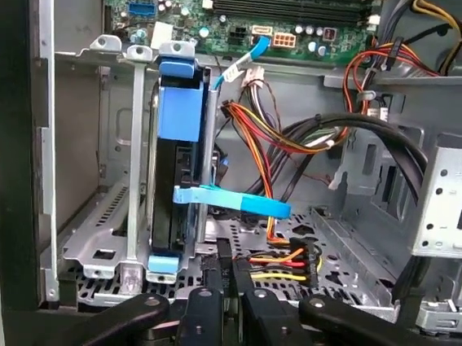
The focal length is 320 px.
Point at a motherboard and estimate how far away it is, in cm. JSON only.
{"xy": [316, 4], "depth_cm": 27.7}
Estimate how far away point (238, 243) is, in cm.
25.1
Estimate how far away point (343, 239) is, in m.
0.281
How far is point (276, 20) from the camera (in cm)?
28.2
